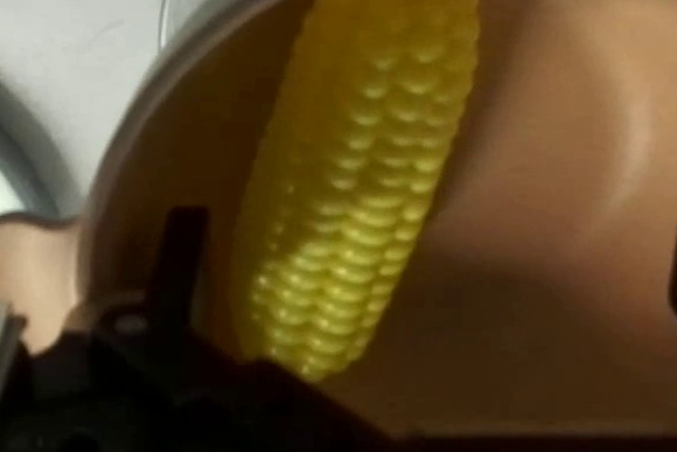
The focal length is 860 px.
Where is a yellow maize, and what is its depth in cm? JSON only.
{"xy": [369, 106], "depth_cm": 13.3}
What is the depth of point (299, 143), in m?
0.141
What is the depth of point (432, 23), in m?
0.128
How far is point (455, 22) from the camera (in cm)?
12.9
